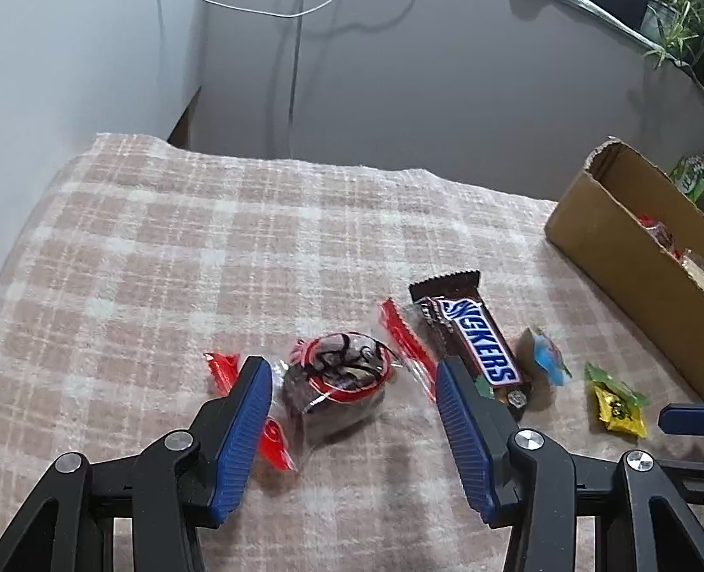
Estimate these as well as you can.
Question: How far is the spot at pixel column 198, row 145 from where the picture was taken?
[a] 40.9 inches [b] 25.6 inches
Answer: [b] 25.6 inches

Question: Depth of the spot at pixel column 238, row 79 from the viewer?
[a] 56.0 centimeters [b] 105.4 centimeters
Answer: [a] 56.0 centimeters

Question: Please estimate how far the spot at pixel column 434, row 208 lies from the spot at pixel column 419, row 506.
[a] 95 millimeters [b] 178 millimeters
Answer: [b] 178 millimeters

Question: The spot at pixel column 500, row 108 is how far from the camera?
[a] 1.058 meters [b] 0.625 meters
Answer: [b] 0.625 meters

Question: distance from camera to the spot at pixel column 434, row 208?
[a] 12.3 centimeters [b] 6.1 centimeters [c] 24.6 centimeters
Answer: [c] 24.6 centimeters

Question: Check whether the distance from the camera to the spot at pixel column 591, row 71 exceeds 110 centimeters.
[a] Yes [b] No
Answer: [b] No

